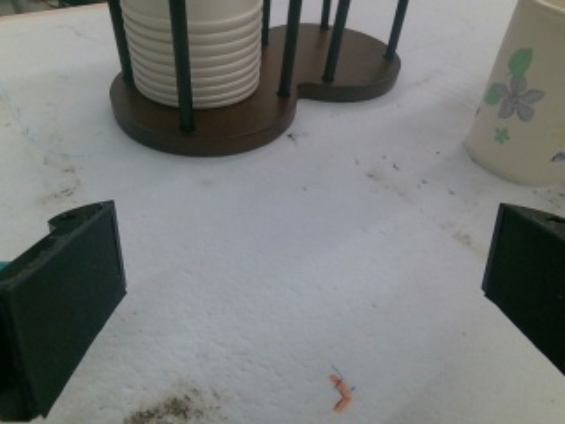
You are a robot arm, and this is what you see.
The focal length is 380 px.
The camera is separated from point 189,265 by 14.4 centimeters.
Along the depth axis, point 451,27 lies beyond point 401,163 by 17.2 centimeters.
Seen from the camera, point 237,119 lies at a depth of 20.1 centimeters.
The nearer to the camera, of point 253,135 and point 334,292, is point 334,292.
The estimated depth of point 108,71 from the camera is 24.8 centimeters.
The actual distance between point 451,27 and point 108,71 is close to 32.0 centimeters.
distance from point 253,135 to point 237,119 is roughly 1.4 centimeters
